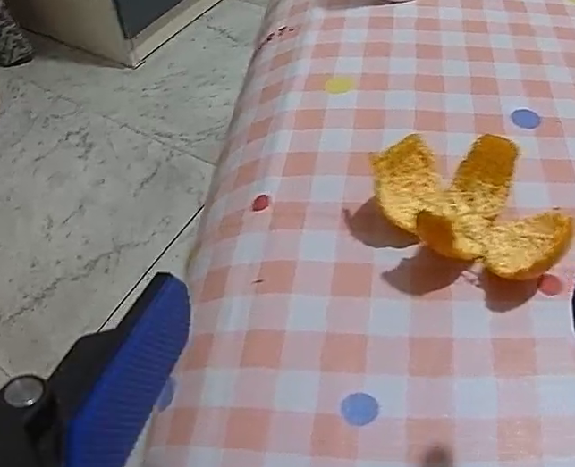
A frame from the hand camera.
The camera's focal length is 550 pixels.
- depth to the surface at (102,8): 0.946 m
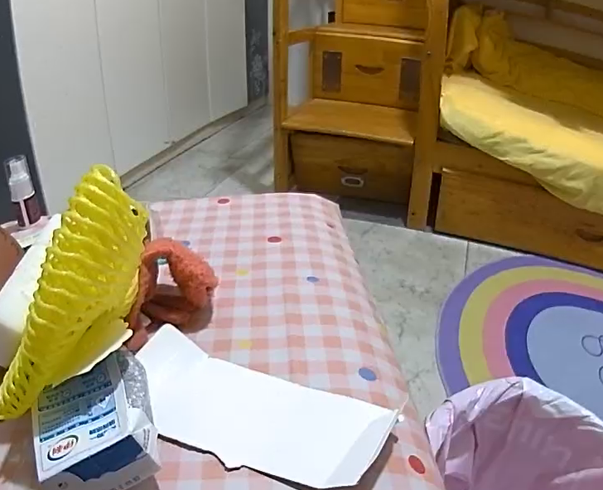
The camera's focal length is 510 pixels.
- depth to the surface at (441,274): 1.307 m
